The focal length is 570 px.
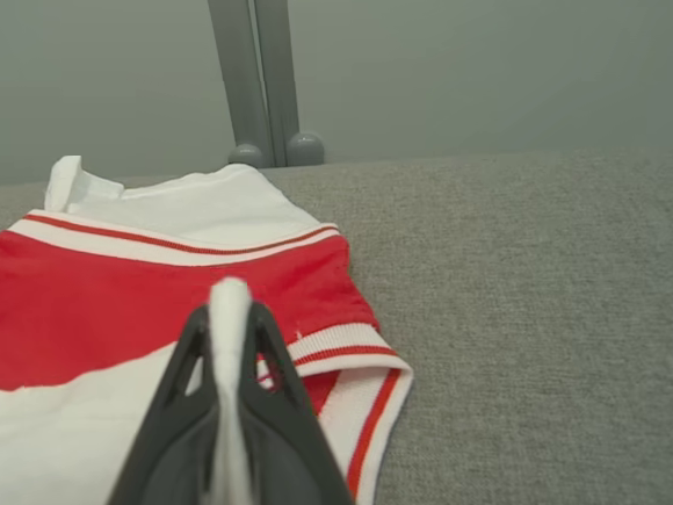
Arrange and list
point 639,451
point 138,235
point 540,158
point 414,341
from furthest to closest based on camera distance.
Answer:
point 540,158, point 138,235, point 414,341, point 639,451

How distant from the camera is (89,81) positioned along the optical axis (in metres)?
0.541

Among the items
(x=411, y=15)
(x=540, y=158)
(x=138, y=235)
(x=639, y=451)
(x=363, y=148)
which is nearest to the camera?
(x=639, y=451)

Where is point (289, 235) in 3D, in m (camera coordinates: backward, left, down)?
(-0.225, 0.018, -0.007)

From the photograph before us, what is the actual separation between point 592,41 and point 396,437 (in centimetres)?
46.6

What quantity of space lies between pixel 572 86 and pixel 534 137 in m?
0.054

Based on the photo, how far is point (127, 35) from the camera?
518mm

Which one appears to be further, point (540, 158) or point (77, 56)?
point (77, 56)

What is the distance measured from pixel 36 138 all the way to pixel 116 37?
15.1 cm

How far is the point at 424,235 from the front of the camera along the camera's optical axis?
0.800ft

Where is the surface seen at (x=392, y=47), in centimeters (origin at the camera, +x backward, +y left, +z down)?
(-53.5, -4.8, -18.2)

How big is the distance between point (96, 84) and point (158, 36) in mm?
83

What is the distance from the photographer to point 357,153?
0.602 meters

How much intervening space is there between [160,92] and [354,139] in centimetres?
20.0

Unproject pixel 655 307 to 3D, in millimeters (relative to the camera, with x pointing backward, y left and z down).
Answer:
(-206, -100, 18)

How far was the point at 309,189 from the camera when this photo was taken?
11.26 inches

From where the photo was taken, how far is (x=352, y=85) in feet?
1.827

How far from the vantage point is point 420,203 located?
268 mm

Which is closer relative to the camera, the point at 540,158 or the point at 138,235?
the point at 138,235

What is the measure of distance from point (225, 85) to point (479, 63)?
229 millimetres

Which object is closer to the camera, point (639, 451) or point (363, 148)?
point (639, 451)

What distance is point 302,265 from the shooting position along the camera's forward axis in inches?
8.05

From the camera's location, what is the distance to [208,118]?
22.54 inches
